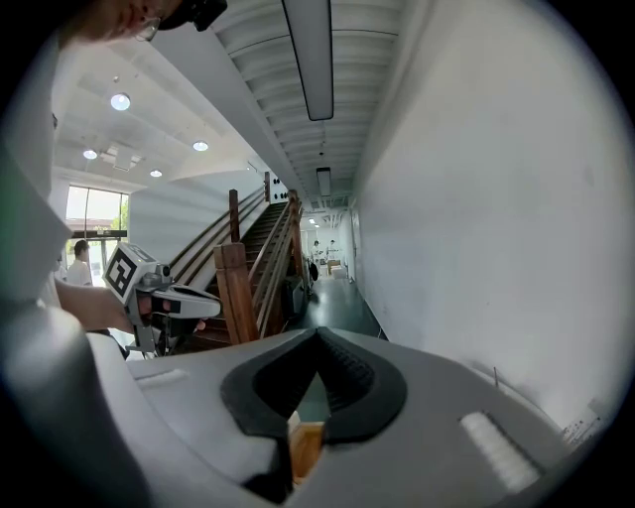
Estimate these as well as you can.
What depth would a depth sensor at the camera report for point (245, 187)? around 3.83 meters
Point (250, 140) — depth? around 1.35 meters
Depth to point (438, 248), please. around 0.71 meters
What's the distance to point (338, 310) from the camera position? around 2.73 meters
